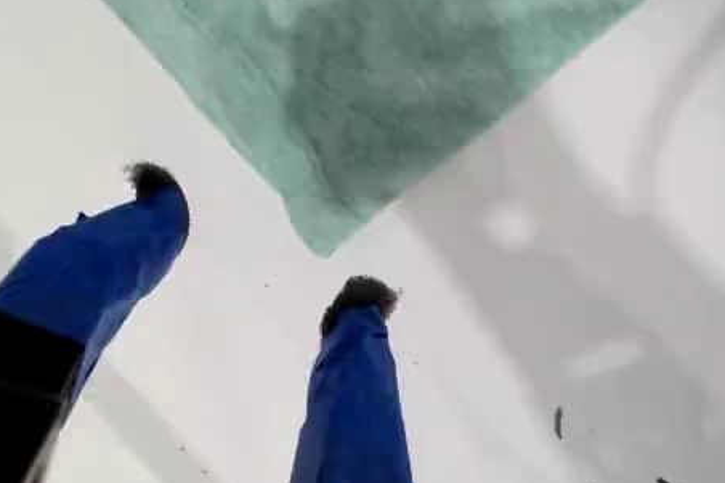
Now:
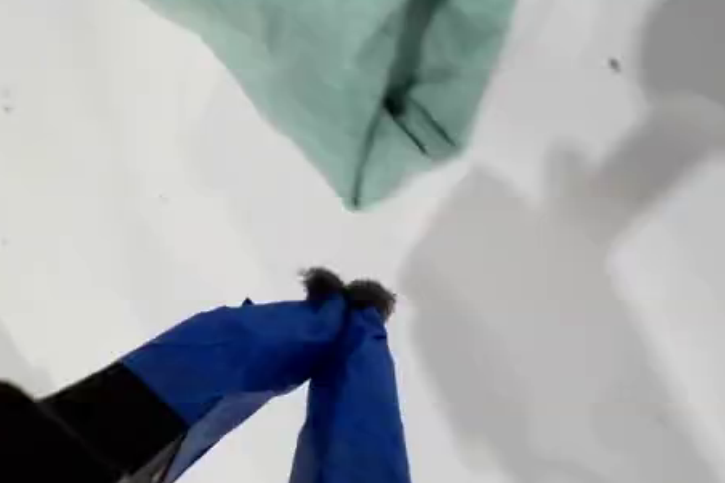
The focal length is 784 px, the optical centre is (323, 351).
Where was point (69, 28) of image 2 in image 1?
out of view
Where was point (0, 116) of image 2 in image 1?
out of view
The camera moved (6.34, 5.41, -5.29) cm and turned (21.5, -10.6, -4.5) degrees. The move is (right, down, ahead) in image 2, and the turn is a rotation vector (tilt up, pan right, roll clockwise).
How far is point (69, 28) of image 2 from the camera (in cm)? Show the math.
Match in image 1: out of view, so can't triangulate
Depth by eye ≈ 35.0 cm
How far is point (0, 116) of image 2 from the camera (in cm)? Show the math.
Match in image 1: out of view, so can't triangulate
Depth by eye ≈ 39.9 cm
